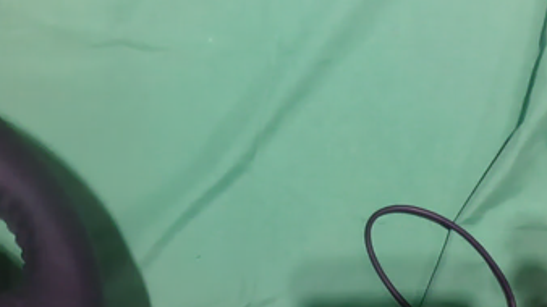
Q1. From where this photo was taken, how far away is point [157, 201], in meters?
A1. 0.427 m

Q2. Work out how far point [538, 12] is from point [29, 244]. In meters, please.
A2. 0.299 m

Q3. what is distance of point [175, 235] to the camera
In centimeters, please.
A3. 42.6 cm

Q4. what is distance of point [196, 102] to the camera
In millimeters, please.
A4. 425 mm

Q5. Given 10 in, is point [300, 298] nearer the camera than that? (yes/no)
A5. No

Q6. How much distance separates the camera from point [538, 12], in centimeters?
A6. 41.7 cm

